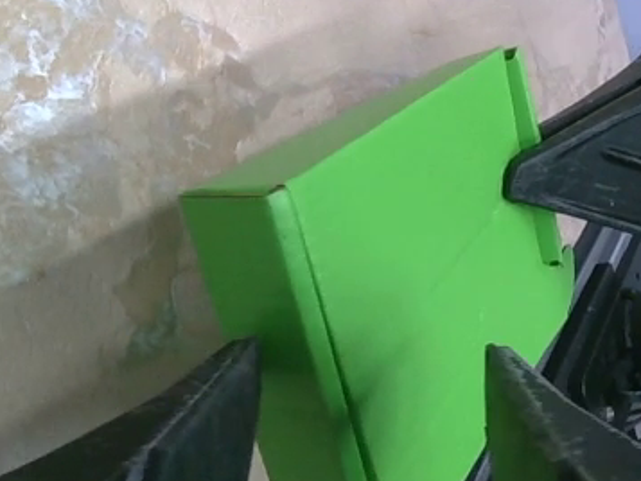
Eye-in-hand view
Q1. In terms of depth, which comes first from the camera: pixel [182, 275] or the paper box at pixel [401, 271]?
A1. The paper box at pixel [401, 271].

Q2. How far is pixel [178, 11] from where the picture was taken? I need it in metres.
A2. 0.226m.

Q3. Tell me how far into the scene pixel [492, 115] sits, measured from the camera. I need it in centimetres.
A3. 21.1cm.

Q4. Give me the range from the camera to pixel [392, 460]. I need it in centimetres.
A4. 16.5cm.

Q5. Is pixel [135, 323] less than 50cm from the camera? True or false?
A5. True.

